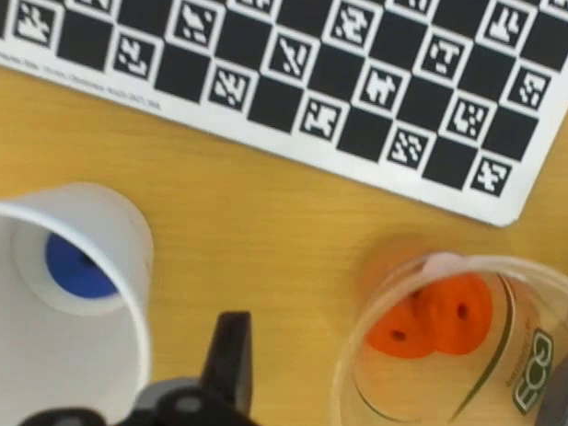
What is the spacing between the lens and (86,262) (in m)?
0.290

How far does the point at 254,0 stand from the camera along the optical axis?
0.897 ft

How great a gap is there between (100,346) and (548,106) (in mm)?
216

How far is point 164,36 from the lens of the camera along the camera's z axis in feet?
0.910

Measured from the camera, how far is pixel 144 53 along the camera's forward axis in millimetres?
279

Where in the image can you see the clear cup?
(534, 372)

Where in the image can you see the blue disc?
(76, 267)

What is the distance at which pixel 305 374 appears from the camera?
327mm

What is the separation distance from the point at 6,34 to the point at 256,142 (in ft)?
0.352

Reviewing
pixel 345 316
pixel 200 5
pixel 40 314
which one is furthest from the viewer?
pixel 345 316

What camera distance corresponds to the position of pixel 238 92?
0.284m

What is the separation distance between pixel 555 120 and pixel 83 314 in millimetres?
225

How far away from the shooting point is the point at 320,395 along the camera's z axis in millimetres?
330

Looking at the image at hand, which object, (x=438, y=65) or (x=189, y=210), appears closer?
(x=438, y=65)

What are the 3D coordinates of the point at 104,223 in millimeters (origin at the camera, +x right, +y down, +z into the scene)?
(-61, 4, 232)

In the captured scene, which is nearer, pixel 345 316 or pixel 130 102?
pixel 130 102

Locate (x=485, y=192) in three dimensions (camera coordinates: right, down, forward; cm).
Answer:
(9.0, -0.9, 30.0)

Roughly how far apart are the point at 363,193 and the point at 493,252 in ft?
0.229

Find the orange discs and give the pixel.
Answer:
(434, 316)

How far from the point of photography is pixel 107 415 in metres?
0.223
